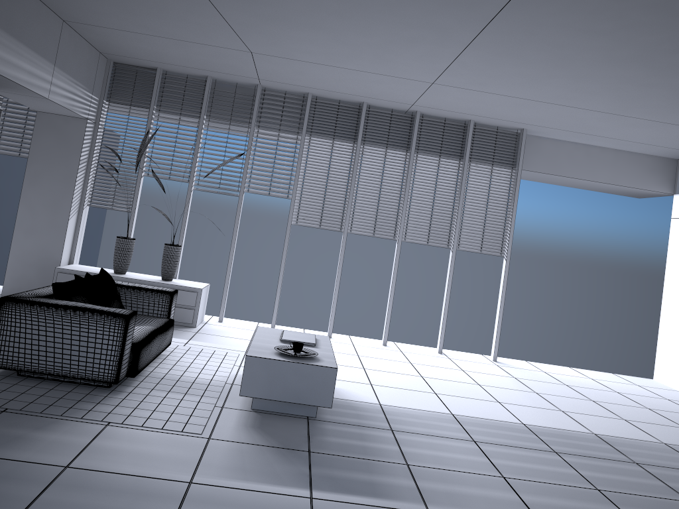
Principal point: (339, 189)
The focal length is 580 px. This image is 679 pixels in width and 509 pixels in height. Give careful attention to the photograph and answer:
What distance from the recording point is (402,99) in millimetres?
7140

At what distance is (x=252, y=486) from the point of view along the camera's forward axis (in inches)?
116

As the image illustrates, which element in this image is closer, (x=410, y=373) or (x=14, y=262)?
(x=410, y=373)

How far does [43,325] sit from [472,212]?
5.37m

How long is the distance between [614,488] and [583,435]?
1.13 meters

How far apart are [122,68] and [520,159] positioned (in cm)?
530

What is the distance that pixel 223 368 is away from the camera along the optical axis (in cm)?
512

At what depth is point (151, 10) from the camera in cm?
531

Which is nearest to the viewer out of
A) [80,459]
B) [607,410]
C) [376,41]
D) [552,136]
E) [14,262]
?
[80,459]

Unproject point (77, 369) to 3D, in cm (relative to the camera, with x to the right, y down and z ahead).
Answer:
(-179, 123, 398)

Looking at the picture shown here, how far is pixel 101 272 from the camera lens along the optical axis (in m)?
5.30

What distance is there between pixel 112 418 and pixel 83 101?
4413mm

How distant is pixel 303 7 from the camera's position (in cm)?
466

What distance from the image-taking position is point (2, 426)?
3.21 metres

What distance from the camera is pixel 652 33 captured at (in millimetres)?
4137

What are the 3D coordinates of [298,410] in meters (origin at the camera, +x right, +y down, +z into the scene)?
(-0.30, 1.58, 4.16)

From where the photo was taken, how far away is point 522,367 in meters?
7.38

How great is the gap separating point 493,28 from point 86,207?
5.43 meters

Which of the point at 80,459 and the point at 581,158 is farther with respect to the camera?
the point at 581,158

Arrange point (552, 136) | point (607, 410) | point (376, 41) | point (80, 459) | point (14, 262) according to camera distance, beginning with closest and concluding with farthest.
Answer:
1. point (80, 459)
2. point (376, 41)
3. point (607, 410)
4. point (14, 262)
5. point (552, 136)

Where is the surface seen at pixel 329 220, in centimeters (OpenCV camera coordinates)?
(-13, 40, 758)

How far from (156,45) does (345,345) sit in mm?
4087
